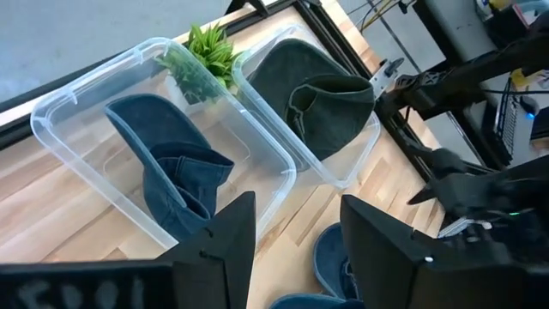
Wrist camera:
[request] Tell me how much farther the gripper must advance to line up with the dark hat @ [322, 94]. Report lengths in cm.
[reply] 39.1 centimeters or so.
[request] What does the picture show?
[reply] A gripper is above a wooden table holding fabric hats, some of them inside clear plastic bins, with a small green plant and another robot arm nearby.
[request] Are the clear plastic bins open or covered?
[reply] The clear plastic bins are open, with no lids on them.
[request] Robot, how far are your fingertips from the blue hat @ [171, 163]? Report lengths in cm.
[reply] I'd put it at 32.6 centimeters.
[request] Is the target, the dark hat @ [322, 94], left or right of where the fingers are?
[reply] Hmm, right.
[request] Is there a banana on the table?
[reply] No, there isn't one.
